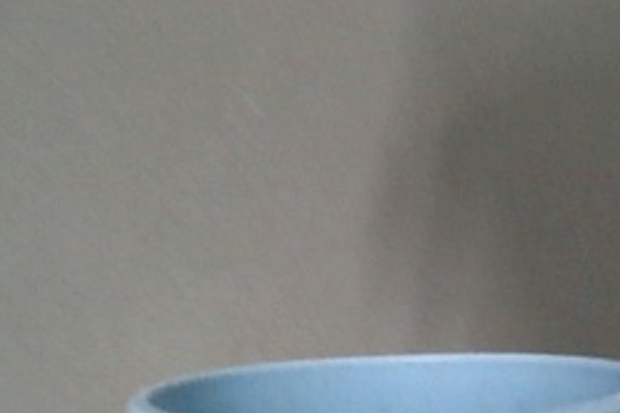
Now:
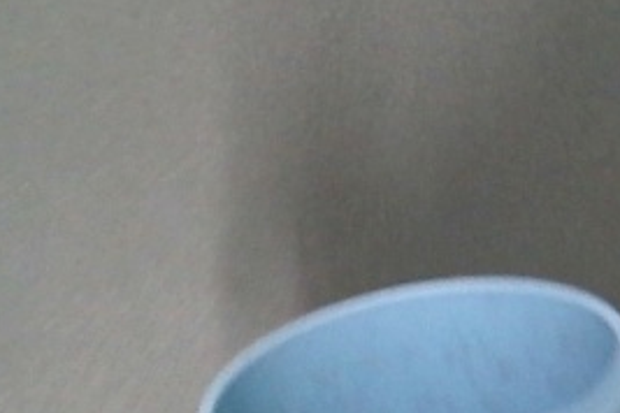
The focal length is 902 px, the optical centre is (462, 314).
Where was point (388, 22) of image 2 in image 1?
[477, 187]
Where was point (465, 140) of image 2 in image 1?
[527, 285]
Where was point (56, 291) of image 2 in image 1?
[184, 366]
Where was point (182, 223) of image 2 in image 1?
[292, 325]
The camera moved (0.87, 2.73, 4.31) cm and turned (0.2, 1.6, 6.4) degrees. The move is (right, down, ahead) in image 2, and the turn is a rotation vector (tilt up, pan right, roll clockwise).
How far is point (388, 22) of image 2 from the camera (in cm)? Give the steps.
Match in image 1: (477, 187)
Lens distortion: small
With the camera's turn undone = (477, 187) rotated by (-0.2, -1.6, -6.4) degrees = (438, 191)
Disparity in y = 191 - 22 = 169 px
Pixels from centre = 191 - 314 = -123 px
Depth = (focal length × move down - pixels from centre × move ahead) / disparity = (902 × 2.73 - (-123) × 4.31) / 169 = (2462.46 - (-530.13)) / 169 = 2992.59 / 169 = 17.7 cm
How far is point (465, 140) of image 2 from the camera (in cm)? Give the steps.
Match in image 1: (527, 285)
Lens distortion: small
With the camera's turn undone = (527, 285) rotated by (-0.2, -1.6, -6.4) degrees = (498, 283)
Disparity in y = 283 - 140 = 143 px
Pixels from centre = 283 - 314 = -31 px
Depth = (focal length × move down - pixels from centre × move ahead) / disparity = (902 × 2.73 - (-31) × 4.31) / 143 = (2462.46 - (-133.61)) / 143 = 2596.07 / 143 = 18.2 cm
